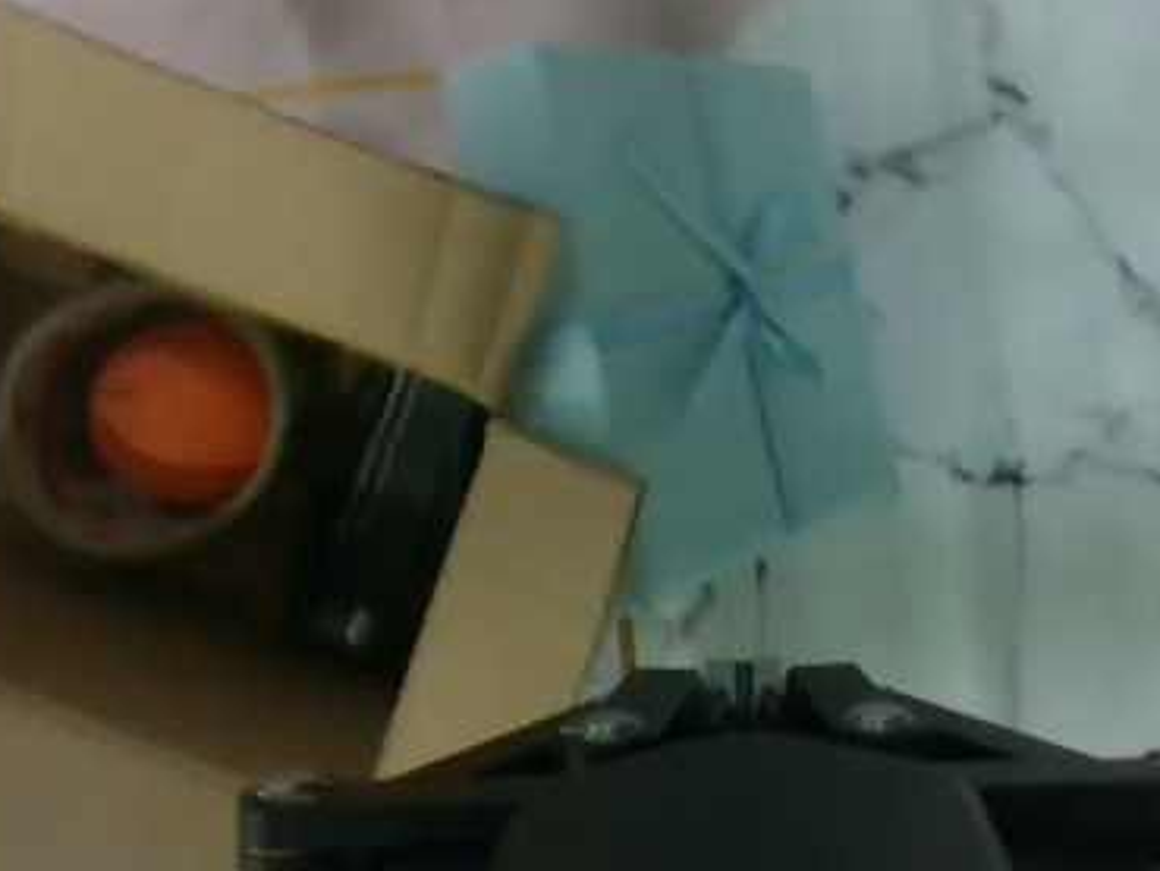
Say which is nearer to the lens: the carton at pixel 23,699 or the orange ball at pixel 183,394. the carton
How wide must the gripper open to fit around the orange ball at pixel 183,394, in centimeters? about 5.4 cm
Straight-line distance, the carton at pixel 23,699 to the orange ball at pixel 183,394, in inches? about 4.3 in
